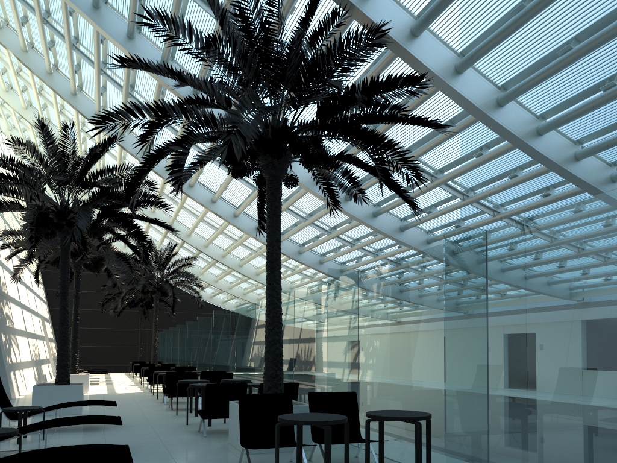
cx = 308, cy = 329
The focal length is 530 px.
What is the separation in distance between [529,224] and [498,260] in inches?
19.0

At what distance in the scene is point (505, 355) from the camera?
5.00 m

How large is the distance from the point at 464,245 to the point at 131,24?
11.0 meters

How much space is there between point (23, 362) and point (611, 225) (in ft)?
63.6

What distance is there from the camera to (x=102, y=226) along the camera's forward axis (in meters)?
12.4

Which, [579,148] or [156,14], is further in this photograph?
[579,148]

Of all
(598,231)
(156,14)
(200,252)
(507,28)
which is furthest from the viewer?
(200,252)

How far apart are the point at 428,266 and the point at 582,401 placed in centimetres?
253

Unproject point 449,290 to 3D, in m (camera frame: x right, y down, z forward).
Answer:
(1.37, -0.37, 5.09)

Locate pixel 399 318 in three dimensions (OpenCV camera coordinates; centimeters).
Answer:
(118, -14, 679)

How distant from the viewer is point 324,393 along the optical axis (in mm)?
6964

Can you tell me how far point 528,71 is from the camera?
8.64m

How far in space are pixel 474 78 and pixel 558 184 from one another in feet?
12.2

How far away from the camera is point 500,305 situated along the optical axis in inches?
200

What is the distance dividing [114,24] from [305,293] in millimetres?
8491

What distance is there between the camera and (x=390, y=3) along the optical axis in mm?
8317

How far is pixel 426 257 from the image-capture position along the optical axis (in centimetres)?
626

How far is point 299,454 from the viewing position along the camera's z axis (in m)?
5.47

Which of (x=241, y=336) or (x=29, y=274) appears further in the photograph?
(x=29, y=274)

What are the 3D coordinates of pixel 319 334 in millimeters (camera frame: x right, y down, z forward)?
(187, 88, 9318)

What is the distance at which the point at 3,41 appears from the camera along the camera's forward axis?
675 inches

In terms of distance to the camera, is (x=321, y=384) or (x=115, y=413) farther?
(x=115, y=413)

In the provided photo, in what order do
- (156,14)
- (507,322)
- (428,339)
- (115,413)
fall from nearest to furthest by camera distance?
(507,322) < (428,339) < (156,14) < (115,413)
